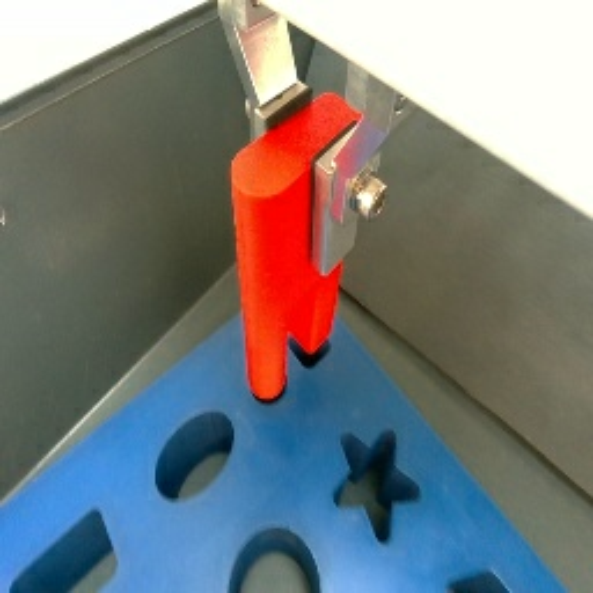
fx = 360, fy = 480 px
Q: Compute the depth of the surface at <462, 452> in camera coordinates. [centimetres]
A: 25 cm.
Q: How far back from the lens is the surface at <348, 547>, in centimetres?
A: 18 cm.
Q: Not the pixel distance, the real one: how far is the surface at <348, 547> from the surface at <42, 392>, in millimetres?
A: 203 mm.
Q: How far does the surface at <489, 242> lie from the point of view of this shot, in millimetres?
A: 256 mm.
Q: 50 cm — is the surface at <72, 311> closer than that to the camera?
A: Yes.
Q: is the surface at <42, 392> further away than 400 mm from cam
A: No.
